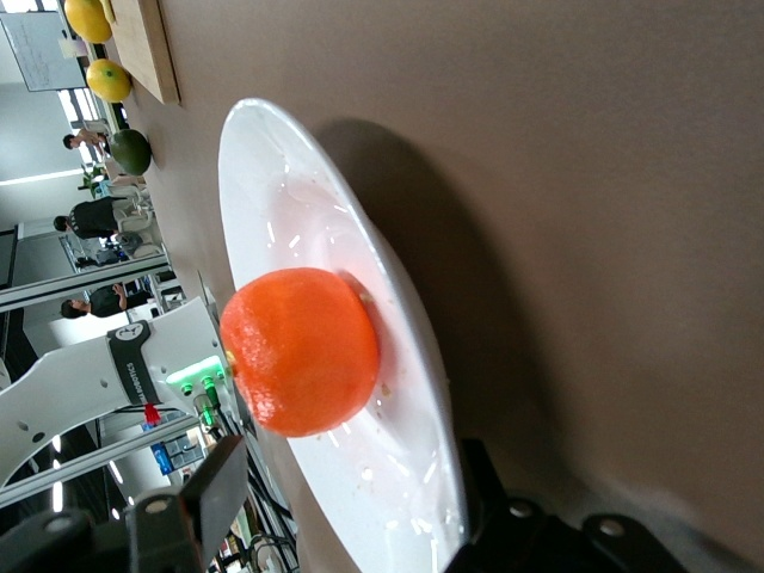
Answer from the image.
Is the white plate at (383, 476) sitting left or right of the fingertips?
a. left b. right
b. right
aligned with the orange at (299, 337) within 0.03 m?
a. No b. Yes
a. No
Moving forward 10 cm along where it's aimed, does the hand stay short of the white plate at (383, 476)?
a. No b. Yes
a. No
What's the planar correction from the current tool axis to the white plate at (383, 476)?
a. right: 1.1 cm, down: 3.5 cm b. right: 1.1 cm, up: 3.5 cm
a. right: 1.1 cm, down: 3.5 cm
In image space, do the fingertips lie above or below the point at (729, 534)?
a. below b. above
b. above
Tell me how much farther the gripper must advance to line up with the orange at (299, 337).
1.2 cm
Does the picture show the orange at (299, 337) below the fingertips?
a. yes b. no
b. no
